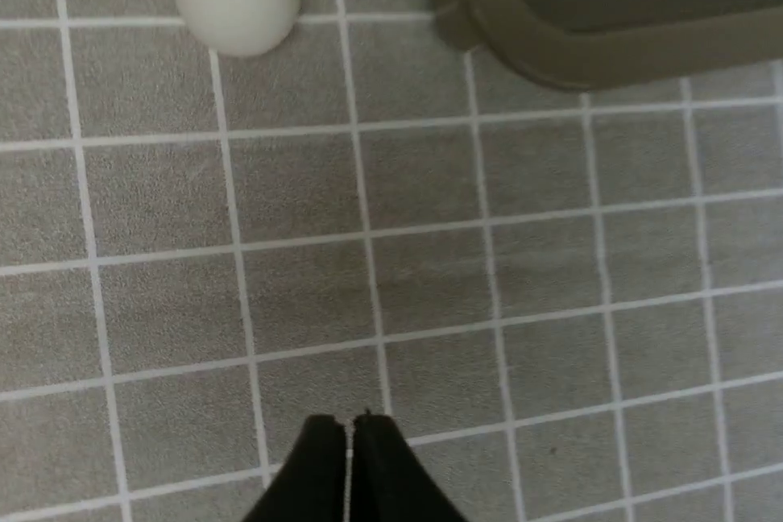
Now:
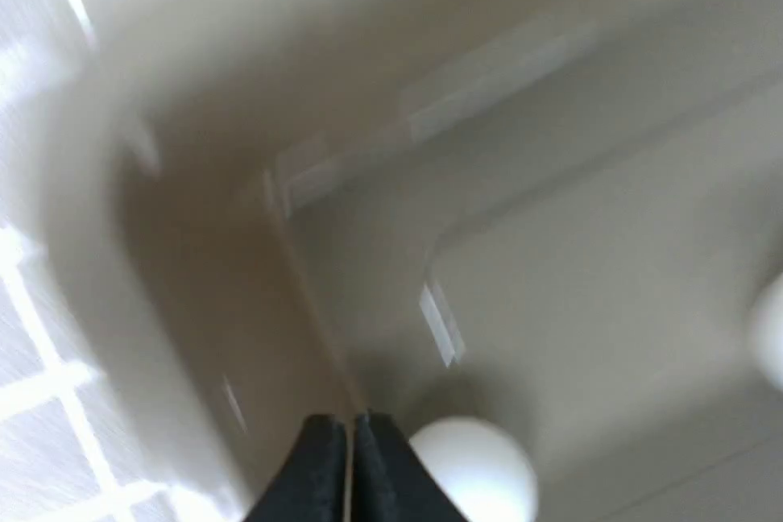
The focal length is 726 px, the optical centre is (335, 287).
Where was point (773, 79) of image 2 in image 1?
out of view
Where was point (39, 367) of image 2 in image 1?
out of view
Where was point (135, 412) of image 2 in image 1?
out of view
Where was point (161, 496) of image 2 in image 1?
out of view
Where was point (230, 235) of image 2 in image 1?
out of view
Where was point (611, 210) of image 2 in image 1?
out of view
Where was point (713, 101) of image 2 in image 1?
out of view
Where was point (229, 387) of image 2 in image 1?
out of view
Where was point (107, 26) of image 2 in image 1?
out of view
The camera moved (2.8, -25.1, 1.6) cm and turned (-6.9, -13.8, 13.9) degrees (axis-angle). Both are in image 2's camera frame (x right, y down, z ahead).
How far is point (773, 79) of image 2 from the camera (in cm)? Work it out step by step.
In image 1: out of view, so can't triangulate
Estimated depth ≈ 20.3 cm
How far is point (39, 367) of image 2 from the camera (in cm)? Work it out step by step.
In image 1: out of view, so can't triangulate
Estimated depth ≈ 21.5 cm
